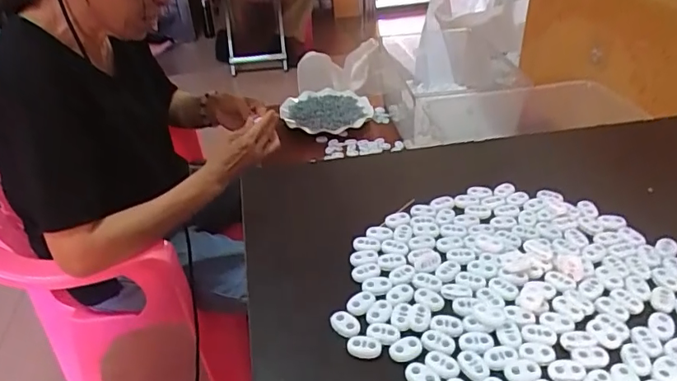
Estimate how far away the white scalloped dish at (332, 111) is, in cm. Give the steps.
Edge pixels: (279, 110), (374, 112)
Real span ≈ 19.6 cm
Span in pixels = √((374 − 279)² + (112 − 110)²) = 95 px
Focal length ≈ 520 px
Depth = focal length × real span ÷ span in pixels = 520 × 19.6 ÷ 95 = 107.3 cm
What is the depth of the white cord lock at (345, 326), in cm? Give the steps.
Edge pixels: (330, 324), (360, 324)
Real span ≈ 2.1 cm
Span in pixels = 360 − 330 = 30 px
Depth = focal length × real span ÷ span in pixels = 520 × 2.1 ÷ 30 = 36.4 cm
